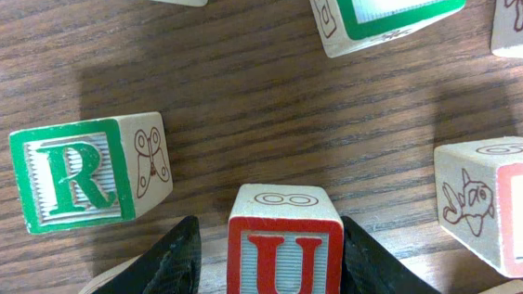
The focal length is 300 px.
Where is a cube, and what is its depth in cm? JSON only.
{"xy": [93, 173], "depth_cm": 7.7}
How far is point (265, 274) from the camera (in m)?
0.08
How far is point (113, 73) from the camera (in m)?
0.10
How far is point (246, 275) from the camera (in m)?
0.08
